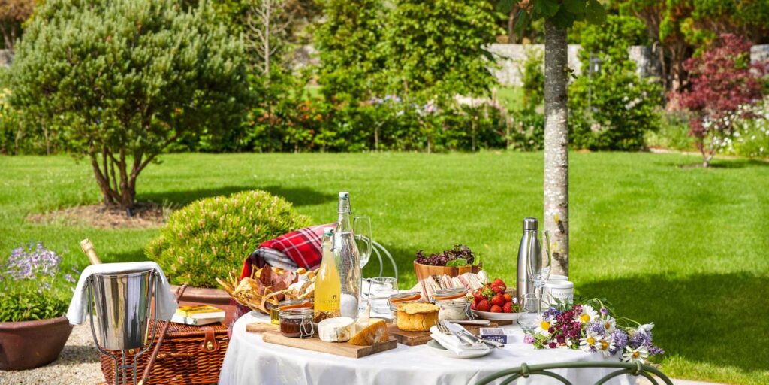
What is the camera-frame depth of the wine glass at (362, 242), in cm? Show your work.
Opposite edges: (360, 215), (364, 267)
Real size parallel to the image plane ≈ 19.2 cm
Size in the image = √((364 - 360)² + (267 - 215)²) = 52 px
Focal length ≈ 830 px
Distance from the camera = focal length × real size / size in the image = 830 × 19.2 / 52 = 306.5 cm
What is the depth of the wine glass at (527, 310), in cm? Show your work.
Opposite edges: (529, 293), (526, 333)
Real size parallel to the image plane ≈ 14.9 cm
Size in the image = √((529 - 526)² + (333 - 293)²) = 40 px
Distance from the camera = focal length × real size / size in the image = 830 × 14.9 / 40 = 309.2 cm
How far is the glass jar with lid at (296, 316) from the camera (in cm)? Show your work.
Opposite edges: (296, 300), (296, 337)
Real size parallel to the image plane ≈ 12.2 cm
Size in the image = 337 - 300 = 37 px
Distance from the camera = focal length × real size / size in the image = 830 × 12.2 / 37 = 273.7 cm
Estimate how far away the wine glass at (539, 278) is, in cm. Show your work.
Opposite edges: (543, 231), (540, 314)
Real size parallel to the image plane ≈ 31.3 cm
Size in the image = √((543 - 540)² + (314 - 231)²) = 83 px
Distance from the camera = focal length × real size / size in the image = 830 × 31.3 / 83 = 313.0 cm
